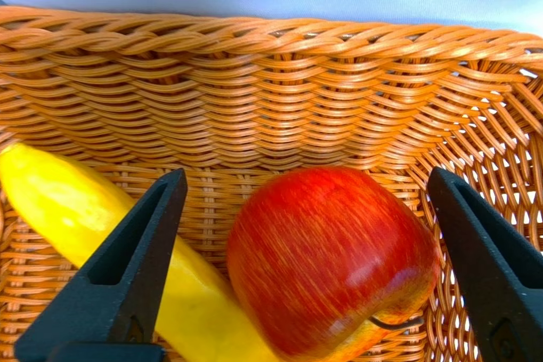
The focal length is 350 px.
To grasp the apple located at x=333, y=256, what opening width is needed in m? Return JSON.
=> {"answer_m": 0.071}
